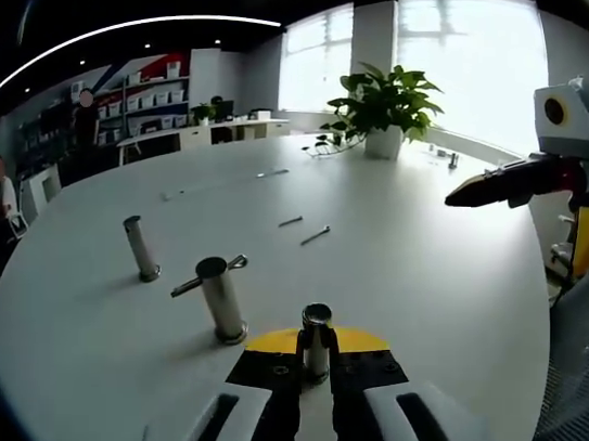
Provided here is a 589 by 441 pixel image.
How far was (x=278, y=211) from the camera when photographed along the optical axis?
0.343 metres

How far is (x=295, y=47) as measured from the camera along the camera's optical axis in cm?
329.6

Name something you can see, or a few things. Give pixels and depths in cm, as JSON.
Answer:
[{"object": "held metal pin", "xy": [316, 327], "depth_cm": 9.9}]

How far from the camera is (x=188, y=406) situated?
0.097 metres

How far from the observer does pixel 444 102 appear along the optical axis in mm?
1792

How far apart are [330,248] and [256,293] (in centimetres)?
10.3

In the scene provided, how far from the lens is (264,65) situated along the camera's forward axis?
406.1 cm

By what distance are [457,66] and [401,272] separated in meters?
2.591

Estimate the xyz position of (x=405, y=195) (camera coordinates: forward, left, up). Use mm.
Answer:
(429, -224, 53)

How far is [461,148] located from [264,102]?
389.8 centimetres

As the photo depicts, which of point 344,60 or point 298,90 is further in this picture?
point 298,90

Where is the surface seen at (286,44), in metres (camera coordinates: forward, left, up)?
(3.445, 0.217, 3.345)

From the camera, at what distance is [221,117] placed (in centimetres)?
333.0

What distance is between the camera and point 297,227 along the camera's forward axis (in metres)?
0.302

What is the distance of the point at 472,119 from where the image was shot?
5.272 ft

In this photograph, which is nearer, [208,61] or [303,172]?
[303,172]

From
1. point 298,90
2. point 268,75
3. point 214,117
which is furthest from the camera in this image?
point 268,75

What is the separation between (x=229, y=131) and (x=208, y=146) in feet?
10.279
